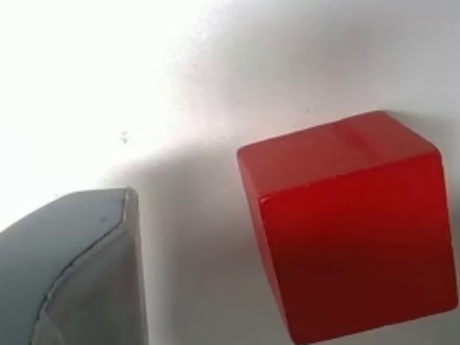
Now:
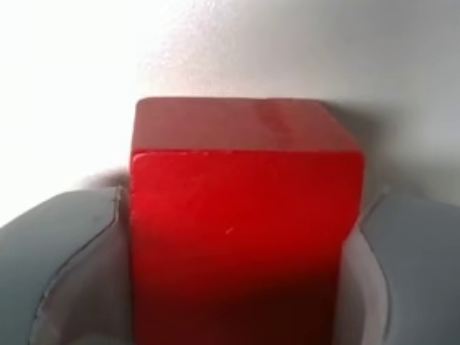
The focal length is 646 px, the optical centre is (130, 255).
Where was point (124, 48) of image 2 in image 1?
[137, 17]
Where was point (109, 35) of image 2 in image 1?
[124, 5]
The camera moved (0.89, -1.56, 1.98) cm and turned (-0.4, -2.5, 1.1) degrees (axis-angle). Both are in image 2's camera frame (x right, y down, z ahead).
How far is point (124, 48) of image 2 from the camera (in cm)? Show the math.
Same point in image 1: (137, 17)
Lens distortion: small
Without the rotation = (137, 17) rotated by (0.4, 2.5, -1.1) degrees = (161, 11)
Shift in x = 161 - 124 = 37 px
Pixels from centre = 161 - 130 = 31 px
Depth = (focal length * move right - pixels from centre * move ahead) / shift = (646 * 0.89 - 31 * 1.98) / 37 = (574.94 - 61.38) / 37 = 513.56 / 37 = 13.9 cm
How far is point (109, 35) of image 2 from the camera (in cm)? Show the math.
Same point in image 1: (124, 5)
Lens distortion: small
Without the rotation = (124, 5) rotated by (0.4, 2.5, -1.1) degrees = (147, 0)
Shift in x = 147 - 109 = 38 px
Pixels from centre = 147 - 130 = 17 px
Depth = (focal length * move right - pixels from centre * move ahead) / shift = (646 * 0.89 - 17 * 1.98) / 38 = (574.94 - 33.66) / 38 = 541.28 / 38 = 14.2 cm
